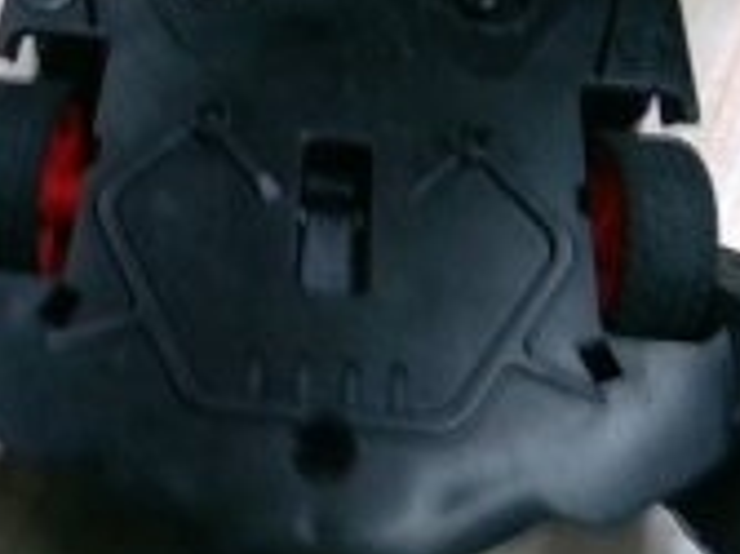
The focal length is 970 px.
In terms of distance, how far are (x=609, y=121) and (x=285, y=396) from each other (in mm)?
40

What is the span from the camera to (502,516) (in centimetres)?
6.7

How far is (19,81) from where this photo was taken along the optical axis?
7.8 cm

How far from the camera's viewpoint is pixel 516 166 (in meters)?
0.080

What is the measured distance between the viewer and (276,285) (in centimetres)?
7.2

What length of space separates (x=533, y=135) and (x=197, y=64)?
28mm

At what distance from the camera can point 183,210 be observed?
2.89 inches

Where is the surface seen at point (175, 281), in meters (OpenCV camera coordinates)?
(-0.015, 0.000, 0.071)

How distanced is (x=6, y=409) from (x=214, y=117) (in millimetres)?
28

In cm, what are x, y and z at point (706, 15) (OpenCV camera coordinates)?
(4.7, -3.7, 14.3)

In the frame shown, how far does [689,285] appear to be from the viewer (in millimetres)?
81

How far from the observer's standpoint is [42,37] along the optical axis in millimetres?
80

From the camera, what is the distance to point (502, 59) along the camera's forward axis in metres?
0.084

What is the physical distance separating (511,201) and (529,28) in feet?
0.057

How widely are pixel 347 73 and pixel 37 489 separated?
0.058 m

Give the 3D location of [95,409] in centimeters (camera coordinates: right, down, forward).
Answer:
(-1.9, 0.9, 6.6)

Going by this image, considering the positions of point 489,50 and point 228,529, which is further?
point 489,50

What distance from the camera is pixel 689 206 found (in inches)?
3.20
